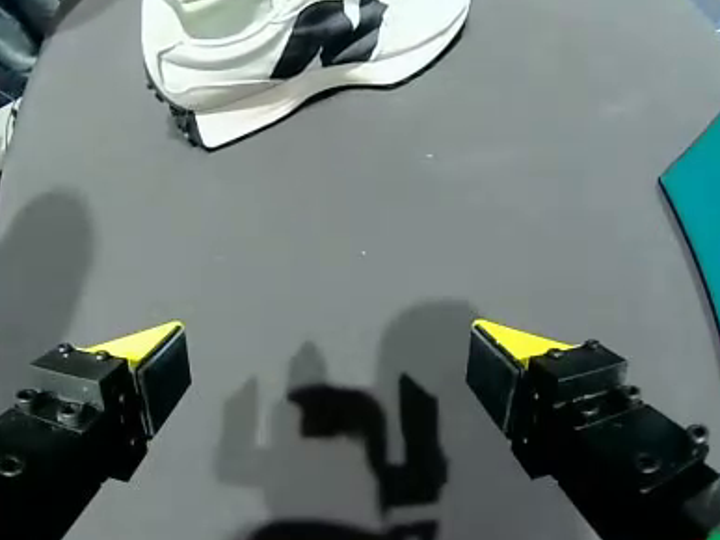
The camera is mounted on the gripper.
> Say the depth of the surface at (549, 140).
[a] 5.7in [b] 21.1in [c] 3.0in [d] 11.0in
[d] 11.0in
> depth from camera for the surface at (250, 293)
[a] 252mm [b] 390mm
[a] 252mm
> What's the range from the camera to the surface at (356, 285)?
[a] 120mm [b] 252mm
[b] 252mm
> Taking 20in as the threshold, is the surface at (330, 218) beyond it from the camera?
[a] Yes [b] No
[b] No
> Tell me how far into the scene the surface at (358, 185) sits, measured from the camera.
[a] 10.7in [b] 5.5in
[a] 10.7in
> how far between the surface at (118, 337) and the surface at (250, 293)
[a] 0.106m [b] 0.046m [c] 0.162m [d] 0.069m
[a] 0.106m
